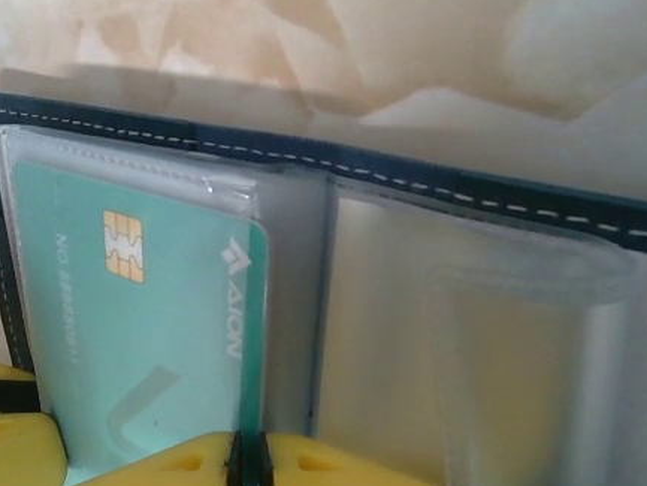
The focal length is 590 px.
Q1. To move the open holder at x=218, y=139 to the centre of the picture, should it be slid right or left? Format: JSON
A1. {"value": "right"}

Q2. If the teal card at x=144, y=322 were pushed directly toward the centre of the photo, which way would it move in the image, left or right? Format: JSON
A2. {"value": "right"}

